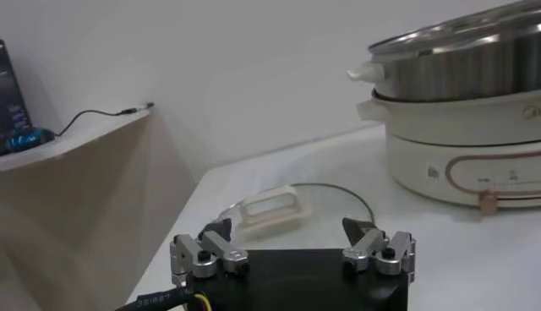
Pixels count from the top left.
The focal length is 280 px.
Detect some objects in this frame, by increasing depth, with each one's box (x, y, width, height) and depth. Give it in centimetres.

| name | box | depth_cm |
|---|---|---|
| stainless steel steamer pot | [348, 1, 193, 101] | 27.2 |
| white electric cooker | [348, 1, 193, 213] | 30.5 |
| black monitor | [0, 40, 32, 98] | 74.6 |

